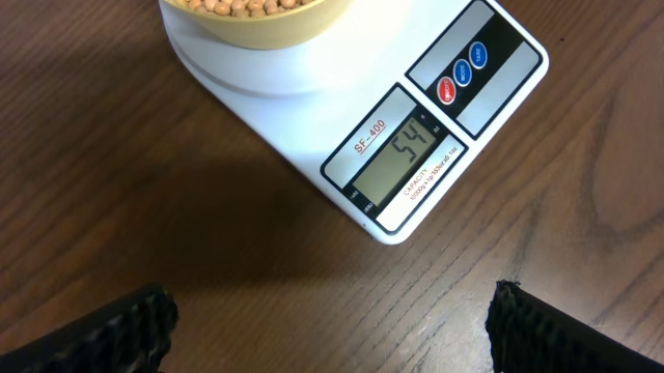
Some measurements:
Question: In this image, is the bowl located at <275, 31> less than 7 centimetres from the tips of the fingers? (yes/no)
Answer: no

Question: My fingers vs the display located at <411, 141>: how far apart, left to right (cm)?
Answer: 4.3 centimetres to the right

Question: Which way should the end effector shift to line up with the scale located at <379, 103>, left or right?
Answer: right

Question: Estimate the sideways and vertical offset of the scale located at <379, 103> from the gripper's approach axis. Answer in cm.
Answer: 2.5 centimetres to the right, 3.1 centimetres up

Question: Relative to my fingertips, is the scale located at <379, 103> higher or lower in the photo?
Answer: higher

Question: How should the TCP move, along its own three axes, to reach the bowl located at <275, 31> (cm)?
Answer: 2.6 centimetres to the left, 6.8 centimetres up, 9.3 centimetres forward

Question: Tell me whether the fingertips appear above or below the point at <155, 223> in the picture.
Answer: below

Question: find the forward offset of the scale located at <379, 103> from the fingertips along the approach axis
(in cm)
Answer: roughly 11.8 centimetres

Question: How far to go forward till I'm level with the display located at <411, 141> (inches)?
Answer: roughly 4.3 inches

